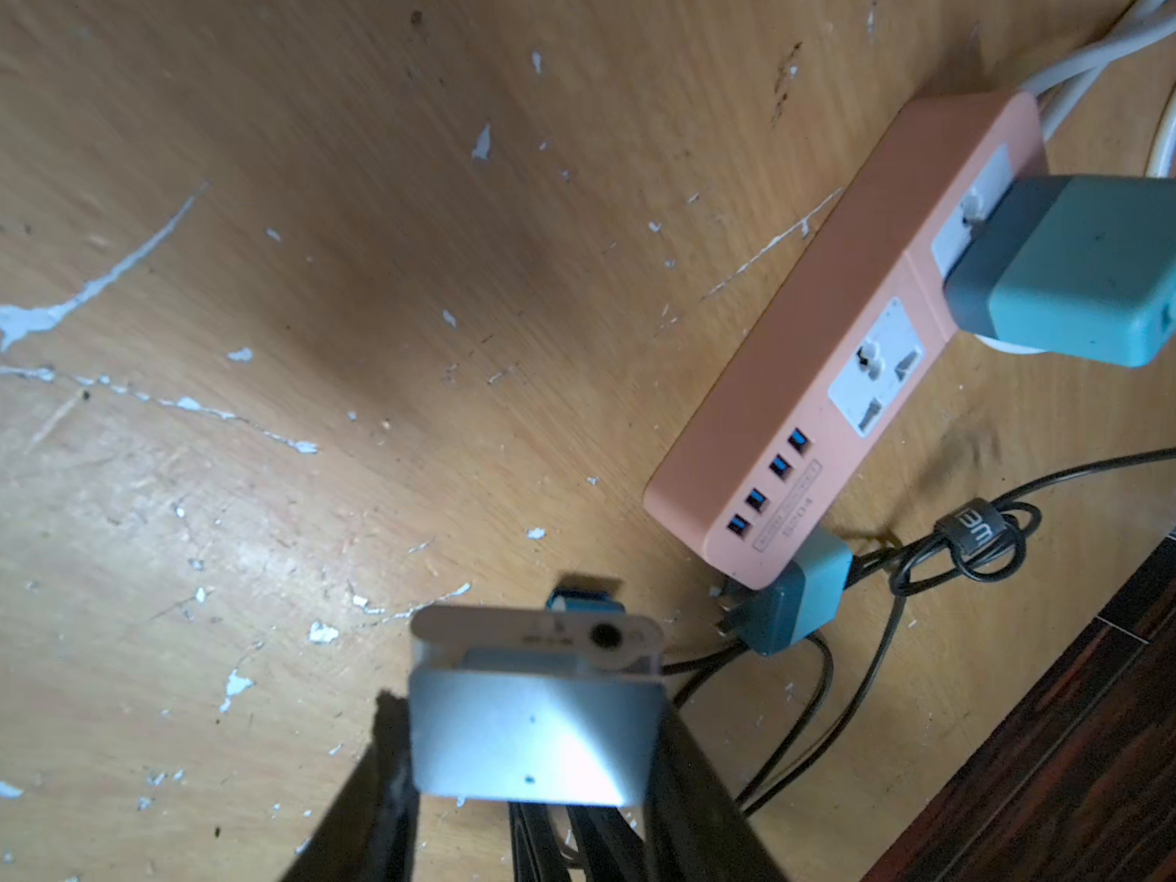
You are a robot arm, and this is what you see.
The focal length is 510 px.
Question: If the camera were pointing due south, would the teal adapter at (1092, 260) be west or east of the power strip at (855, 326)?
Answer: west

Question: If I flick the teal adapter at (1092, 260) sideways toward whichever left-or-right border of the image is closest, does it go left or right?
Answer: right

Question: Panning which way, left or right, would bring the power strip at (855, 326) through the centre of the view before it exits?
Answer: right

